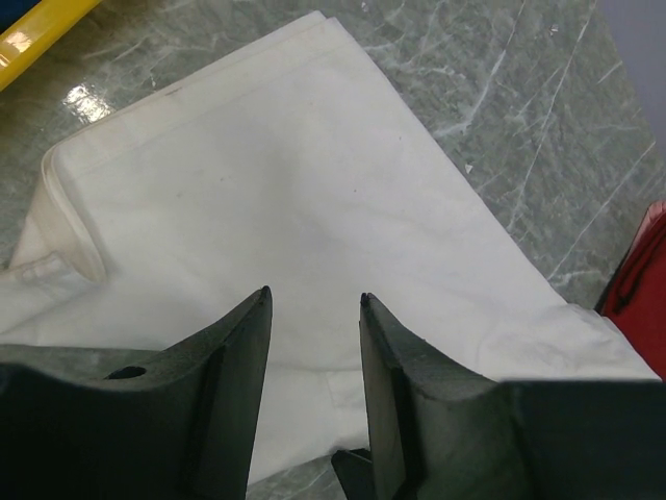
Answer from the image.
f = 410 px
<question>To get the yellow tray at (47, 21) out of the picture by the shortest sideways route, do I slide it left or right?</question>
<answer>left</answer>
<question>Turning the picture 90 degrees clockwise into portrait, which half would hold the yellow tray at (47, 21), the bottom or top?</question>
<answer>top</answer>
